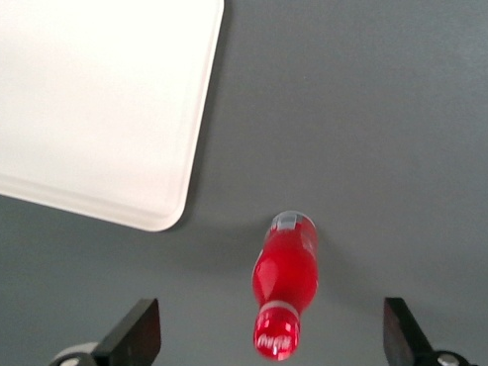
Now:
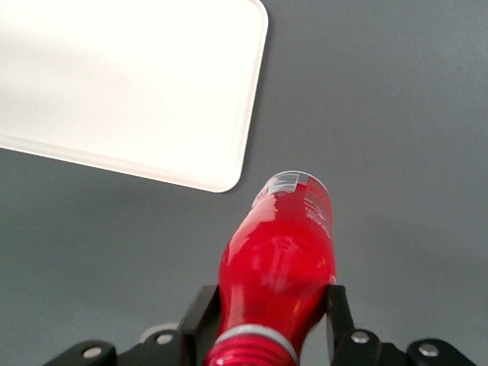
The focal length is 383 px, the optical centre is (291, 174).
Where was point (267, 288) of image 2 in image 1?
moved
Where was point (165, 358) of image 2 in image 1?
on the gripper
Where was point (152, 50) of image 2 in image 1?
[70, 38]
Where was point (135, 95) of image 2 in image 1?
[46, 97]
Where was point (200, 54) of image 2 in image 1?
[133, 45]
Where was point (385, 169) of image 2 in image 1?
[379, 208]
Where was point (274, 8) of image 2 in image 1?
out of view
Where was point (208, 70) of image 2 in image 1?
[144, 67]
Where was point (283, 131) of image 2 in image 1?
[244, 152]
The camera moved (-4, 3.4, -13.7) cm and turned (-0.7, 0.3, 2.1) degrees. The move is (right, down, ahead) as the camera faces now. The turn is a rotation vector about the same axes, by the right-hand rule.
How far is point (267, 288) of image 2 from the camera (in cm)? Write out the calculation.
Same point in image 1: it moved, so can't triangulate
Depth by eye ≈ 13.0 cm
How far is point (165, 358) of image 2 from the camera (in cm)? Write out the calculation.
Same point in image 1: it moves with the camera, so can't triangulate
Depth by eye ≈ 9.8 cm
